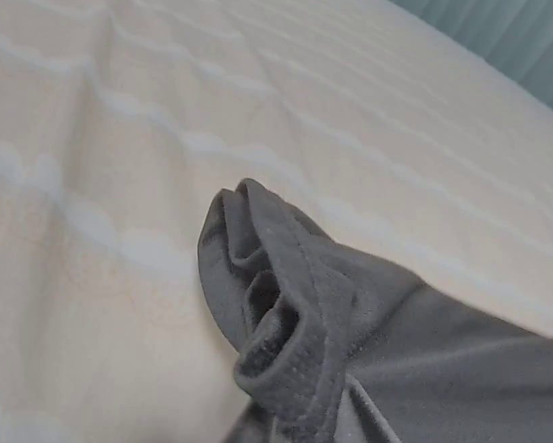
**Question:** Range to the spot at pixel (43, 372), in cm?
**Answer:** 9.2cm

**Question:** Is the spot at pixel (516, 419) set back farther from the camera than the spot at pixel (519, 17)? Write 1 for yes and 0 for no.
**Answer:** 0

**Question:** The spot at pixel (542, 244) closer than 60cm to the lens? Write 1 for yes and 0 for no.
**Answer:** 1

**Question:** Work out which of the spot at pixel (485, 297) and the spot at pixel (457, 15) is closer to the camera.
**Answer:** the spot at pixel (485, 297)

